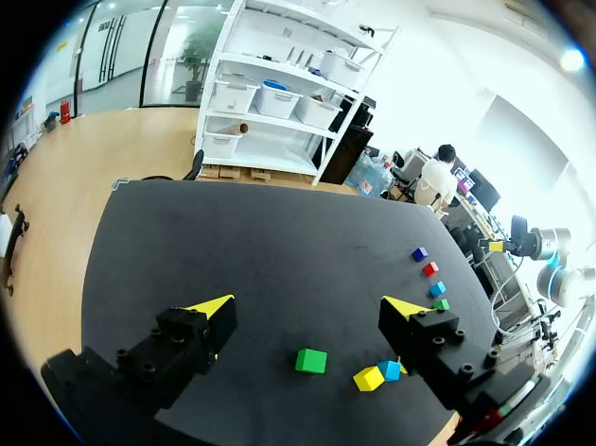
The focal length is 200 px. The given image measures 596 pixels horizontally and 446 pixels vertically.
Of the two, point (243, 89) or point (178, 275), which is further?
point (243, 89)

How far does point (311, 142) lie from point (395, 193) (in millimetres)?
1393

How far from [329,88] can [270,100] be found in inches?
33.51

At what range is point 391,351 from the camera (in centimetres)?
27.6

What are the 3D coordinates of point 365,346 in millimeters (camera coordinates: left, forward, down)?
(-111, 272, 206)

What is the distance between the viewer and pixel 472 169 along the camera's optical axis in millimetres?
2165

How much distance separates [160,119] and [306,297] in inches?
112.72

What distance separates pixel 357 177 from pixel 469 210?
5.041 feet

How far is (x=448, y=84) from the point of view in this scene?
172.2 centimetres

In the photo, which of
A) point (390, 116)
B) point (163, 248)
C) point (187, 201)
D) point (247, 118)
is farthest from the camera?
point (390, 116)

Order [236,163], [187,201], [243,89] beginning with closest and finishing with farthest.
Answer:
[187,201]
[243,89]
[236,163]

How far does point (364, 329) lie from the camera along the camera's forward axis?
11.63 inches

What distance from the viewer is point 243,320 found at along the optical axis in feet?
0.802

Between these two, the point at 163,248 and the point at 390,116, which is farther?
the point at 390,116

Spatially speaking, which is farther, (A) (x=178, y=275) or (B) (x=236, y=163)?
(B) (x=236, y=163)

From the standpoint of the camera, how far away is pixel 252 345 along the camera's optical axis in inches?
8.83

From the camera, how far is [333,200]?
1.717 ft

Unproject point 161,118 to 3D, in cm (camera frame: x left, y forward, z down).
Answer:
(184.2, 192.2, -139.7)

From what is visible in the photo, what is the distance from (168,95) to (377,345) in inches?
139.04

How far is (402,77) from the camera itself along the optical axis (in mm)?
1692

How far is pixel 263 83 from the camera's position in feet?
4.040

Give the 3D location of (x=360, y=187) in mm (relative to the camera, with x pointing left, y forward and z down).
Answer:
(-750, 2280, -428)

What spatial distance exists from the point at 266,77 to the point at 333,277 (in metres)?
1.787
